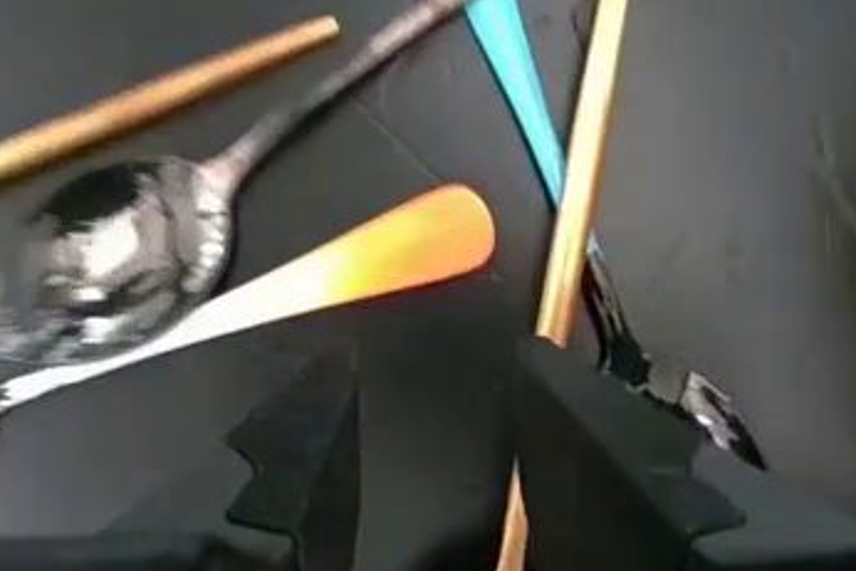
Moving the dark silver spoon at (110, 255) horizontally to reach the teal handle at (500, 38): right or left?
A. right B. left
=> A
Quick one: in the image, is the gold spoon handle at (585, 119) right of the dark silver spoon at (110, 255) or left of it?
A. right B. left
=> A
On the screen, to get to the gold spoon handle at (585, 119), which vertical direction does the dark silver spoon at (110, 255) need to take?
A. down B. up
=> B
